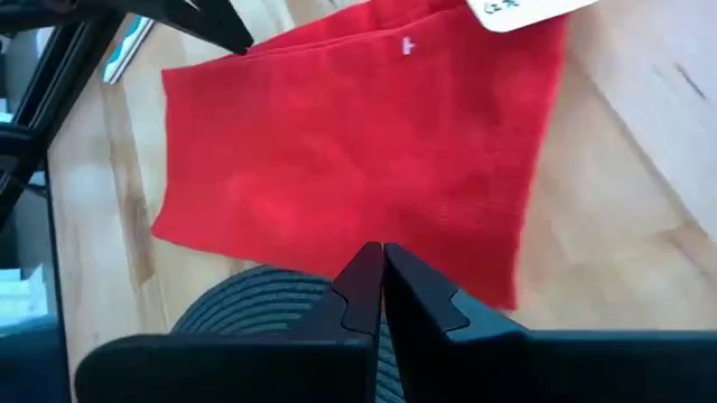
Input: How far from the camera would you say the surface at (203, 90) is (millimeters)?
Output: around 229 millimeters
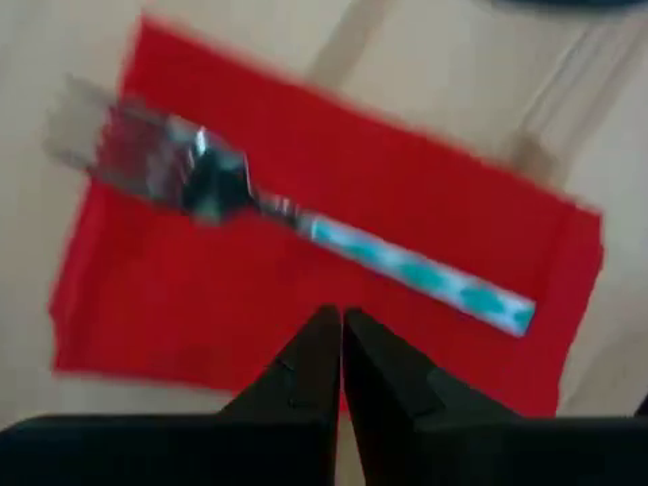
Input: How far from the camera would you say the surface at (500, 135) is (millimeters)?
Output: around 207 millimeters
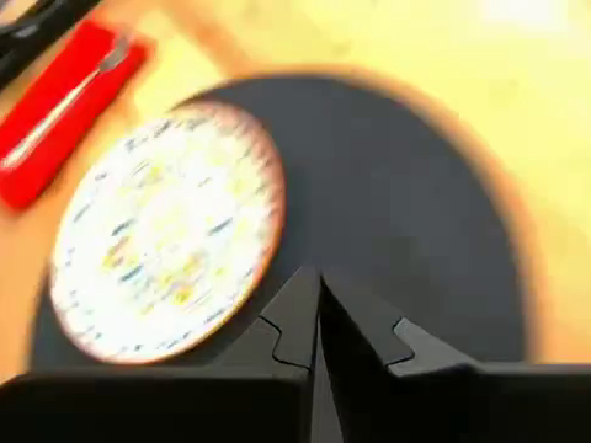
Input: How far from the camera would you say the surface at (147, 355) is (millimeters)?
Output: around 270 millimeters
